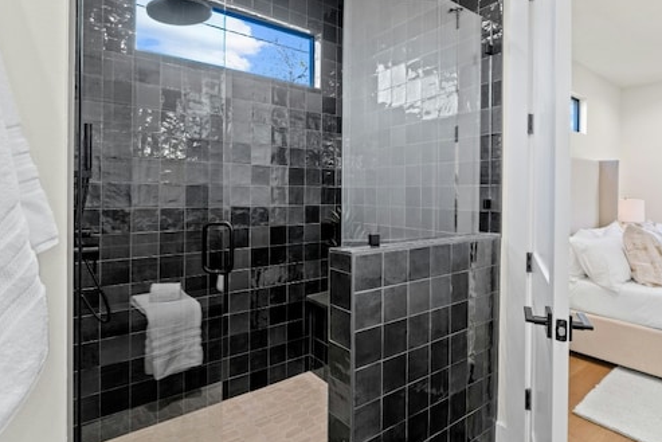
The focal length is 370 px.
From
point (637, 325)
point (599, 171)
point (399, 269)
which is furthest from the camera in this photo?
point (599, 171)

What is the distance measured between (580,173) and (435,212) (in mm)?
2978

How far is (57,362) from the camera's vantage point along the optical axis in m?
0.70

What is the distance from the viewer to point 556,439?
3.37 ft

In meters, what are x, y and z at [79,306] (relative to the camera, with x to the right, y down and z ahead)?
(-0.58, 0.20, 0.90)

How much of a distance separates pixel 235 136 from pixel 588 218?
390 centimetres

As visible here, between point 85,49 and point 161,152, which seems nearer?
point 85,49

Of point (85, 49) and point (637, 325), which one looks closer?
point (85, 49)

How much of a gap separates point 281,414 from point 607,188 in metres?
4.39

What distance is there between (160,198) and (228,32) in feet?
4.39

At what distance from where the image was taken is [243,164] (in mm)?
2469

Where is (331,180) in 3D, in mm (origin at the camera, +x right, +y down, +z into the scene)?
(9, -323, 2881)

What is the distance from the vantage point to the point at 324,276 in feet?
9.52

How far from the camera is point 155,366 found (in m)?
1.58

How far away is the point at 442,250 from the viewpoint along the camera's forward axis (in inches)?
64.1

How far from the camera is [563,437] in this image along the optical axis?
3.36 ft

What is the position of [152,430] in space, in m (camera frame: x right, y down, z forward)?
(-0.71, 0.83, 1.55)

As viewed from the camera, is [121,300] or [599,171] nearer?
[121,300]

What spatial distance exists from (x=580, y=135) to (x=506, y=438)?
11.3 feet

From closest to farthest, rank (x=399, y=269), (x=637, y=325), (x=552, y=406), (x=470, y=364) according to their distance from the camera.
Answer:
1. (x=552, y=406)
2. (x=399, y=269)
3. (x=470, y=364)
4. (x=637, y=325)

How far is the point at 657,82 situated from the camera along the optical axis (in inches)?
168

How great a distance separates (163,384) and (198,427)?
26cm

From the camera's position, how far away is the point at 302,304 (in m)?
2.81
